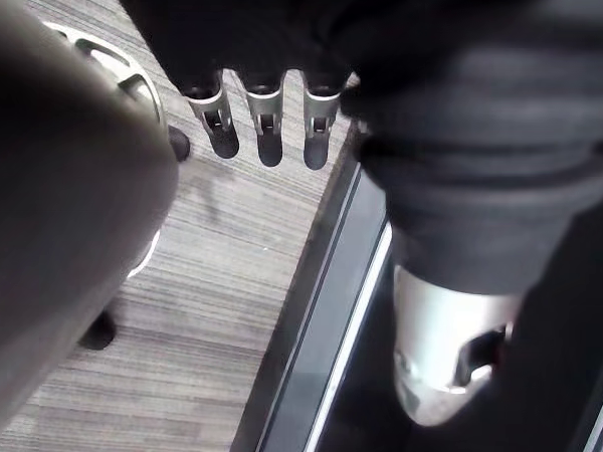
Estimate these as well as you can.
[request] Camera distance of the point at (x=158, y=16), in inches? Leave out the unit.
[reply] 2.7
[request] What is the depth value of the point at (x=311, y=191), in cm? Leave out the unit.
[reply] 64.5
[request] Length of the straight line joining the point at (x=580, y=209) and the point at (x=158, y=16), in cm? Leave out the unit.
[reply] 9.8
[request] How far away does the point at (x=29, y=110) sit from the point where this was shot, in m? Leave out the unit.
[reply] 0.098
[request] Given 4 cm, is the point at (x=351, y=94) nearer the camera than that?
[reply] No.
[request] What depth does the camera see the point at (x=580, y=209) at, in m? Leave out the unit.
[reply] 0.060
